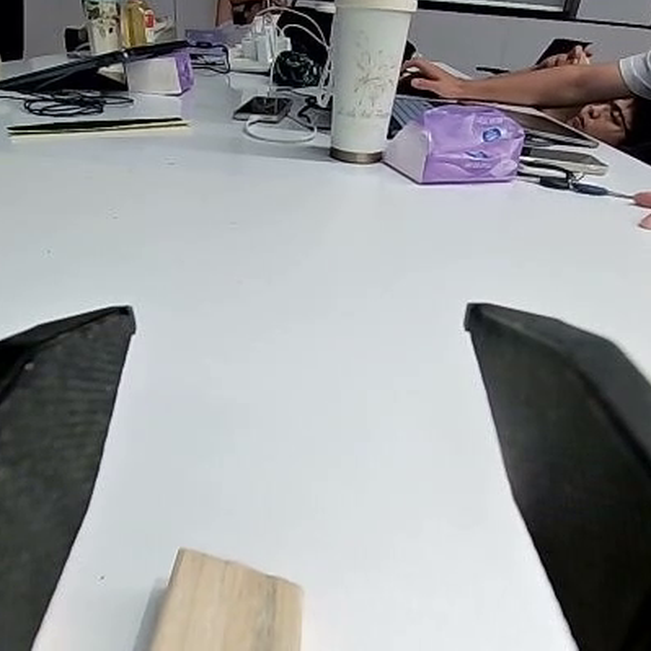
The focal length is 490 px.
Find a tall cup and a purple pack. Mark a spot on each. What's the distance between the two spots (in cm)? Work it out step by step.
Tall cup: pixel (377, 7), depth ~ 48.5 cm
Purple pack: pixel (460, 144), depth ~ 50.0 cm
Gap in the image plane ~ 15.5 cm
Depth gap = 50.0 - 48.5 = 1.5 cm
Distance = sqrt(gap in the image plane**2 + depth gap**2) = sqrt(15.5**2 + 1.5**2) = 15.6 cm
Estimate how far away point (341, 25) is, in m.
0.514
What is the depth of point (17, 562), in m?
0.062
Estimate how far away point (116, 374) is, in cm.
9.3
